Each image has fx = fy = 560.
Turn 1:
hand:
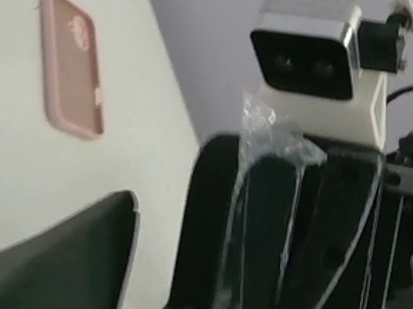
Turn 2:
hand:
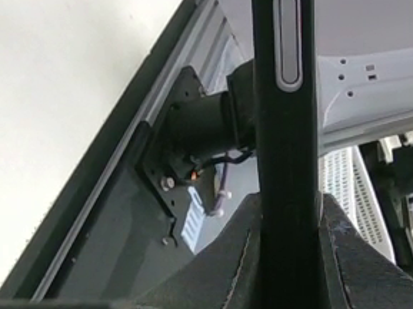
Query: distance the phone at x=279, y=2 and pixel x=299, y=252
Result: around 2.0 inches
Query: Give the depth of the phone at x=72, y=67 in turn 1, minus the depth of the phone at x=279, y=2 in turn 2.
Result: 19.5 inches
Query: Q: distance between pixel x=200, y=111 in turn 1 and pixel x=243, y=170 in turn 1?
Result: around 30.3 inches
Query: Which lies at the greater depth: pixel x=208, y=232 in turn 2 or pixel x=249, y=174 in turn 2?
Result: pixel x=249, y=174 in turn 2
